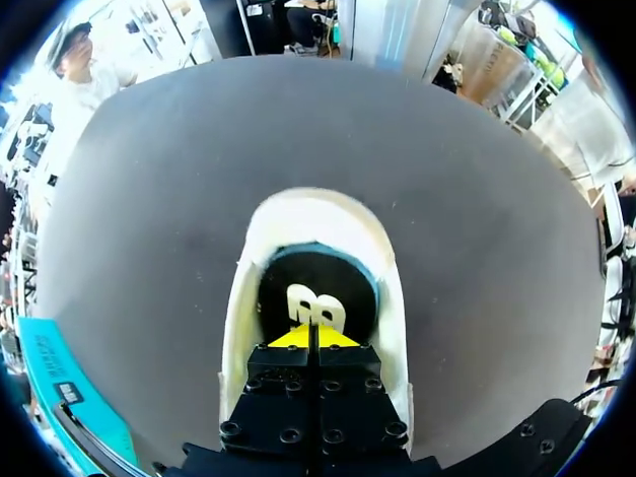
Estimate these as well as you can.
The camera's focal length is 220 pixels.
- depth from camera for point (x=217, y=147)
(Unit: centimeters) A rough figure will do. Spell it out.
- Twenty-one centimetres
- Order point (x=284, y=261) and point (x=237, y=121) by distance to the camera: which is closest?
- Point (x=284, y=261)
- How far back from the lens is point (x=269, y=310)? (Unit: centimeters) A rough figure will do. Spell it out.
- Ten centimetres
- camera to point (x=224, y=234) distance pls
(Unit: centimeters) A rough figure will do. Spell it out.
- Nineteen centimetres
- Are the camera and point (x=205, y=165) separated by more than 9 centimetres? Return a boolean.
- True
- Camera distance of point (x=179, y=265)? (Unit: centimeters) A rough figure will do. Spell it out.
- Eighteen centimetres
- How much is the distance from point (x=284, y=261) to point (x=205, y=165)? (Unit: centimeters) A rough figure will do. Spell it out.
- Nineteen centimetres
